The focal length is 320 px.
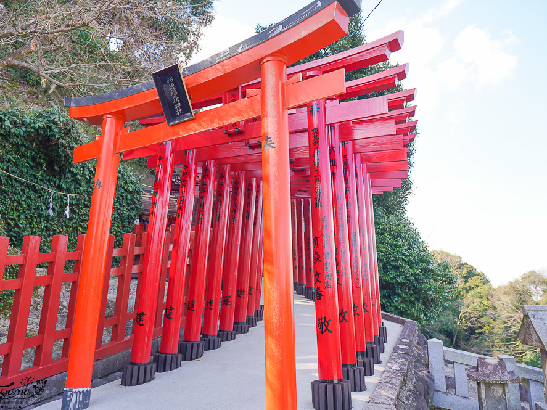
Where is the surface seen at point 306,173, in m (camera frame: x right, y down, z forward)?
(0.69, -0.66, 6.78)

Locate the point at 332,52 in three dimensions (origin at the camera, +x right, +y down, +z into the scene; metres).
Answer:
(2.46, -6.37, 13.45)

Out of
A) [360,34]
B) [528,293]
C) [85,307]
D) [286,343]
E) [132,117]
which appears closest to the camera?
[286,343]

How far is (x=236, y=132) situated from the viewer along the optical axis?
416 centimetres

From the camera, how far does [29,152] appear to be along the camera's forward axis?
838cm

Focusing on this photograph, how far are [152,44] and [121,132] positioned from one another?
318 inches

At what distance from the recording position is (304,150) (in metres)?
4.73

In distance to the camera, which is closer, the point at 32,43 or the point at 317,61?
the point at 317,61

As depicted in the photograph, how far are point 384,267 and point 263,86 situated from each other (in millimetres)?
9227

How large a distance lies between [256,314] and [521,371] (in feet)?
17.3

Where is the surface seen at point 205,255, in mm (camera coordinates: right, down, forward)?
(-1037, 777, 5011)

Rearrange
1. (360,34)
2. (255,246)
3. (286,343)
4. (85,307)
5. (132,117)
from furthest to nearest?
(360,34)
(255,246)
(132,117)
(85,307)
(286,343)

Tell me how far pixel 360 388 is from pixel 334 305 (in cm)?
113

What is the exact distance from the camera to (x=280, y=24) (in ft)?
9.13

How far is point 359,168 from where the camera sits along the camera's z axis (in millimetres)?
5774

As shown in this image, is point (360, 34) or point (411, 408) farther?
point (360, 34)

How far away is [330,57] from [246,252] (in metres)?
3.78

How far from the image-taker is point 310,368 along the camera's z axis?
15.1 ft

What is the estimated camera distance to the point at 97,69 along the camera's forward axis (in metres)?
11.7

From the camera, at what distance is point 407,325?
312 inches

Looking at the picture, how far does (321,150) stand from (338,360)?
2.29 m

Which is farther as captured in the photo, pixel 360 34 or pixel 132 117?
pixel 360 34

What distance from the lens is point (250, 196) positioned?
21.6ft
